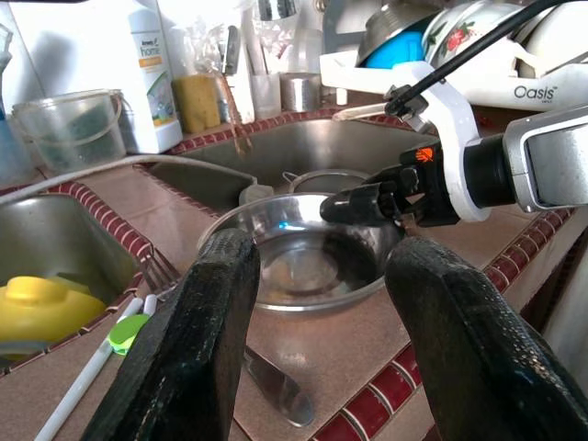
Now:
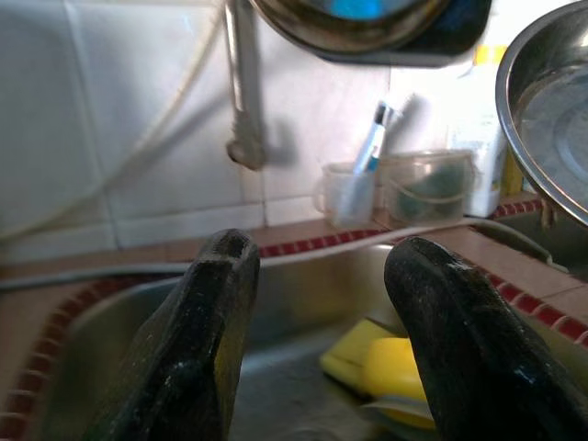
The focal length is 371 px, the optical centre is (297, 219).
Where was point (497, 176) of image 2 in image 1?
[156, 111]
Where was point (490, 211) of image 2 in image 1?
[165, 146]
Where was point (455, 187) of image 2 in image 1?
[97, 127]
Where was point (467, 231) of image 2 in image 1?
[130, 171]
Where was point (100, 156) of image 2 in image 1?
out of view
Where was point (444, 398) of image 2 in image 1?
on the gripper
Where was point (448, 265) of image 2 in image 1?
on the gripper
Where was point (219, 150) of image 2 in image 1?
out of view
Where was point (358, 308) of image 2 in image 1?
[35, 265]
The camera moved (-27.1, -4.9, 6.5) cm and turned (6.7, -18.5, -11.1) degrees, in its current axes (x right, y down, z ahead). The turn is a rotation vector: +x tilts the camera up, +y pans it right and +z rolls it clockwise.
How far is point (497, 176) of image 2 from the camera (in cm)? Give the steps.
Same point in image 1: (156, 111)
Lens distortion: small
Corrected for the turn = (156, 111) rotated by (-6.7, 18.5, 11.1) degrees = (301, 150)
Disparity in x = 301 - 497 = -196 px
Pixels from centre = 301 - 297 = 4 px
Depth = (focal length * move right - pixels from centre * move ahead) / disparity = (371 * (-27.1) - 4 * 6.5) / (-196) = (-10054.1 - 26) / (-196) = -10080.1 / (-196) = 51.4 cm
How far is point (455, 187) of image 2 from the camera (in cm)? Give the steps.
Same point in image 1: (97, 127)
Lens distortion: small
Corrected for the turn = (97, 127) rotated by (-6.7, 18.5, 11.1) degrees = (249, 158)
Disparity in x = 249 - 455 = -206 px
Pixels from centre = 249 - 297 = -48 px
Depth = (focal length * move right - pixels from centre * move ahead) / disparity = (371 * (-27.1) - (-48) * 6.5) / (-206) = (-10054.1 - (-312)) / (-206) = -9742.1 / (-206) = 47.3 cm
